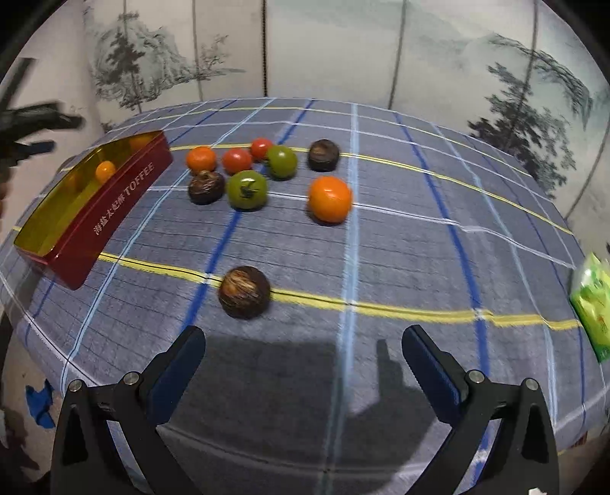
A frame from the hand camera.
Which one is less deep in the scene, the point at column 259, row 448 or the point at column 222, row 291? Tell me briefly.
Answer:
The point at column 259, row 448 is the nearer one.
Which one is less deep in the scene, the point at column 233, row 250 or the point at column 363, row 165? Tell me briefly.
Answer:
The point at column 233, row 250 is the nearer one.
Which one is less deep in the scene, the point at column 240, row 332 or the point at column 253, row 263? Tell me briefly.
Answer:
The point at column 240, row 332 is the nearer one.
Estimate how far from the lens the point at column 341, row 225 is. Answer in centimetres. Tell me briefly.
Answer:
Around 20.4 cm.
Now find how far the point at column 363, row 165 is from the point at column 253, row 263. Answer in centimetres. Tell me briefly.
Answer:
Somewhere around 19.8 cm.
